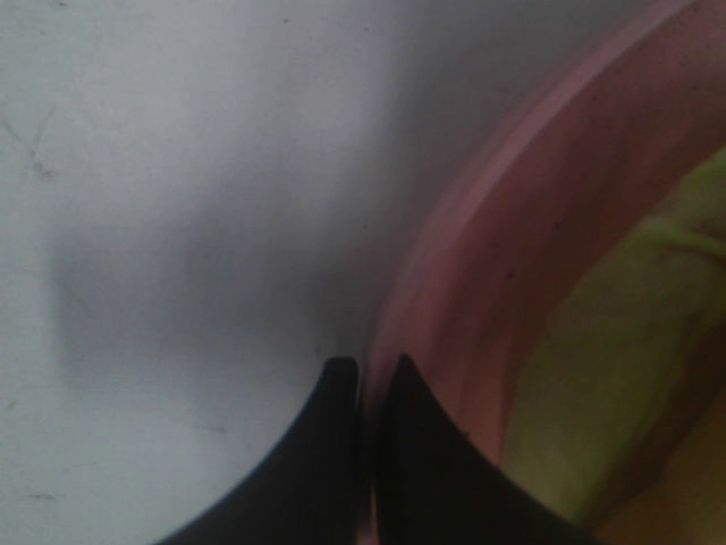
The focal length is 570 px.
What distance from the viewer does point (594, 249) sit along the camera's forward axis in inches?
4.92

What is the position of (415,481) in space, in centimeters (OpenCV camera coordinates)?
(0.7, 2.9, 7.3)

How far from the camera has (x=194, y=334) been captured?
0.417ft

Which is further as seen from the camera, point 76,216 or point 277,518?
point 76,216

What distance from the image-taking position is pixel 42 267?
11.8 centimetres

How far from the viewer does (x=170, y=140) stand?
114 millimetres

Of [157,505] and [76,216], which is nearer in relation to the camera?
[76,216]

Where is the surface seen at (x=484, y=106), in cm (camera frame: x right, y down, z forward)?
(2.6, -3.1, 12.0)

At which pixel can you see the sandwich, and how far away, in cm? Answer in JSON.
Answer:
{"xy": [618, 375], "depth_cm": 13.0}

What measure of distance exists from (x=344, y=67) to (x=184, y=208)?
4.4 cm

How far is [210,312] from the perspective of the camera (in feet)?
0.413

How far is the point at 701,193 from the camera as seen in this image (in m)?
0.124

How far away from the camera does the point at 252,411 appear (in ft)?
0.442

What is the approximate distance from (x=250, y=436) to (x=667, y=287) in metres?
0.102

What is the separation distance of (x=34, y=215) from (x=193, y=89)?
0.134ft

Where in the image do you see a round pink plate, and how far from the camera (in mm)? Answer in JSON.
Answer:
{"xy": [509, 261], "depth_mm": 123}

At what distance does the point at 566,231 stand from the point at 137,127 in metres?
0.091

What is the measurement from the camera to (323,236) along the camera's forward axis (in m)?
0.124

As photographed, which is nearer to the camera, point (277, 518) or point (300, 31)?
point (277, 518)
